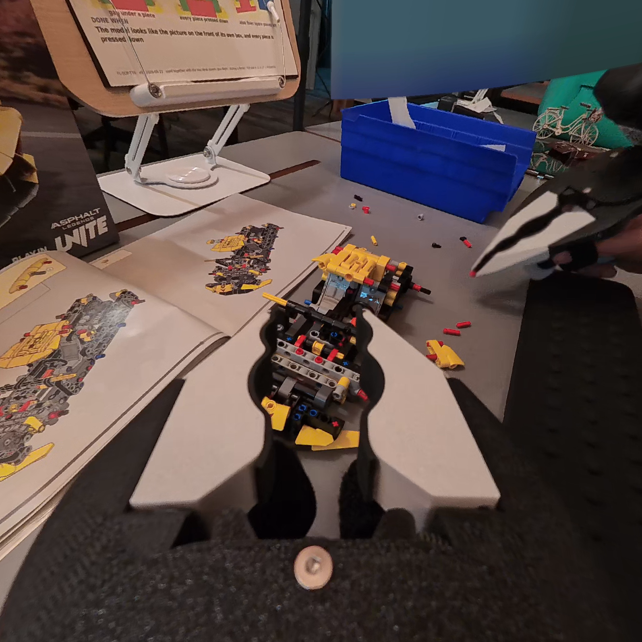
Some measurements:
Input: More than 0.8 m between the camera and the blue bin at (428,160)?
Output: no
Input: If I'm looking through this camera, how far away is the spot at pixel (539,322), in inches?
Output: 13 in
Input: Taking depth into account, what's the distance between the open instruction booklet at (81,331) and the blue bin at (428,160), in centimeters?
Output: 51 cm
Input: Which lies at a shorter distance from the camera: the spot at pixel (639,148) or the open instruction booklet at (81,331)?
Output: the open instruction booklet at (81,331)
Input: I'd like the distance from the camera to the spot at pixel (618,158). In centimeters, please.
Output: 30 cm
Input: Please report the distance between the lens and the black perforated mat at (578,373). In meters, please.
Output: 0.26 m
